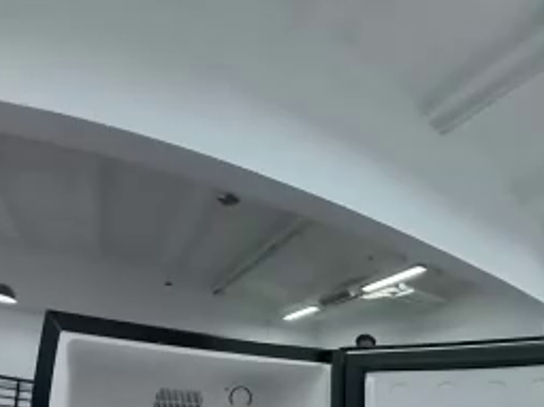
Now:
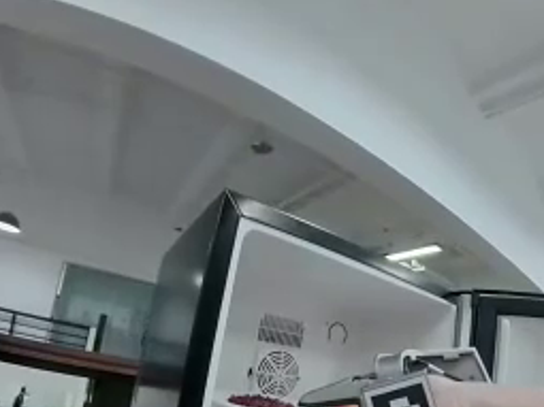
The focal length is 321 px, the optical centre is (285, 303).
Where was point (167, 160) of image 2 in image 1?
[145, 221]
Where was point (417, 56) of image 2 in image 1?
[361, 89]
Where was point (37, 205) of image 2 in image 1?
[30, 273]
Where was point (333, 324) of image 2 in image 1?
[235, 389]
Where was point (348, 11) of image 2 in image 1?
[285, 58]
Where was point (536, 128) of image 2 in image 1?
[497, 136]
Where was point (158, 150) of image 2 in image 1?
[135, 212]
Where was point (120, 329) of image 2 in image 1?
hidden
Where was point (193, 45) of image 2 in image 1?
[127, 122]
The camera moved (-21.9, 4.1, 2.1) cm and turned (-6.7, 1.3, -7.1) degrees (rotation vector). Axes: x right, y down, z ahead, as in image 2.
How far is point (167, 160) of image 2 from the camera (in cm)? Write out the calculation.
Same point in image 1: (145, 221)
Lens distortion: too large to triangulate
Depth by eye ≈ 312.7 cm
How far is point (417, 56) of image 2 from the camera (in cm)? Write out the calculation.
Same point in image 1: (361, 89)
Lens distortion: too large to triangulate
Depth by eye ≈ 187.8 cm
